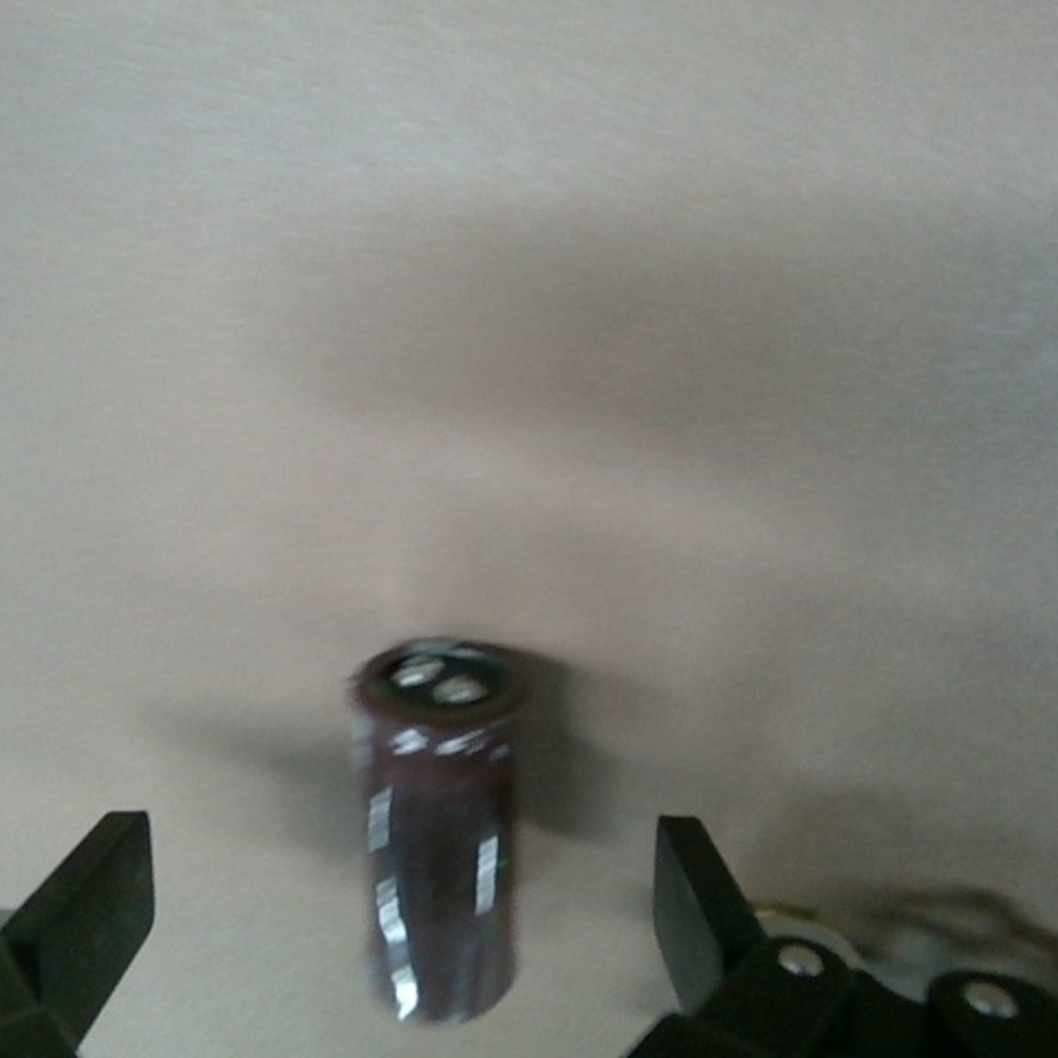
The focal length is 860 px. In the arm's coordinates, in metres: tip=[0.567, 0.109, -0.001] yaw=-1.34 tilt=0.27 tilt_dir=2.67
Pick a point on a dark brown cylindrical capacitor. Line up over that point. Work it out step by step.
Dark brown cylindrical capacitor: pixel (437, 704)
Where the gripper would land: (403, 861)
Offset right in the image: about 0.011 m
Offset up in the image: about 0.042 m
Image right, in the arm's axes = (cos(yaw), sin(yaw)) = (cos(-1.34), sin(-1.34)) = (0.229, -0.973)
Image up, in the arm's axes = (-sin(yaw), cos(yaw)) = (0.973, 0.229)
Move = offset right * image right + offset up * image up = 0.011 * (0.229, -0.973) + 0.042 * (0.973, 0.229) = (0.043, -0.001) m
Goal = tip + move = (0.567, 0.109) + (0.043, -0.001) = (0.610, 0.108) m
Length of the move = sqrt(0.043^2 + (-0.001)^2) = 0.043 m
Lined up before the move (within 0.02 m)? 0.043 >= 0.02, so no
